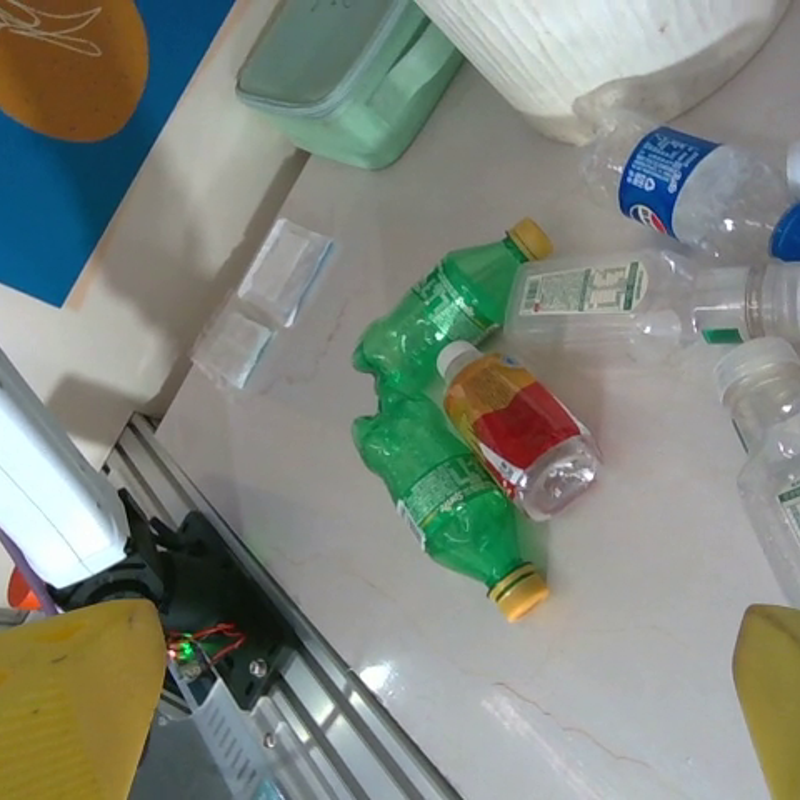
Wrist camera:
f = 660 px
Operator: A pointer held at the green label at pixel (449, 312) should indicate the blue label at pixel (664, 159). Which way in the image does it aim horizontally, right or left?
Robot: right
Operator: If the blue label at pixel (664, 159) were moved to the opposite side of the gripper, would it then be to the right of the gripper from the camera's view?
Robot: no
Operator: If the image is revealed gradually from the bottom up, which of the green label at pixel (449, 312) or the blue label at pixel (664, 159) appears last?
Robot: the blue label
